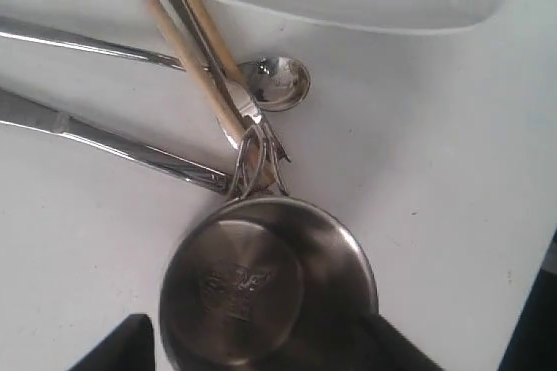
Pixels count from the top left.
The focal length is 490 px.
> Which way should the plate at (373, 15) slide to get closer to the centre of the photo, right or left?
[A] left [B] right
[A]
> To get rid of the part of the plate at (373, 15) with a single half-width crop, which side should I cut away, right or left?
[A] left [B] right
[B]
